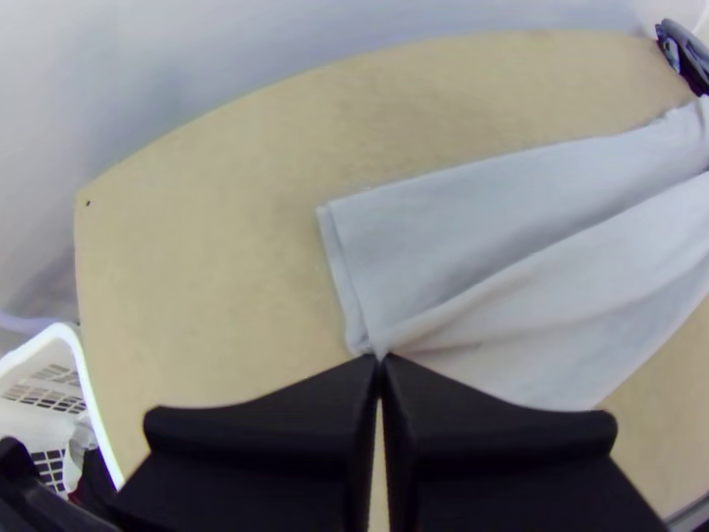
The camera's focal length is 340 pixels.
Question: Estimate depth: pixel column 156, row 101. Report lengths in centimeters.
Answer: 31.3

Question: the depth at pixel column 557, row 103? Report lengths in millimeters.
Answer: 282

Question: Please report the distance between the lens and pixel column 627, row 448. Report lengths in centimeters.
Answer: 18.1

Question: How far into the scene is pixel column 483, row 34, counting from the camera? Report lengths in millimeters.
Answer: 319

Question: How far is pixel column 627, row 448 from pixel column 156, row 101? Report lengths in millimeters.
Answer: 587

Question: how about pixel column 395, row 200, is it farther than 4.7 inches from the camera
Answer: yes

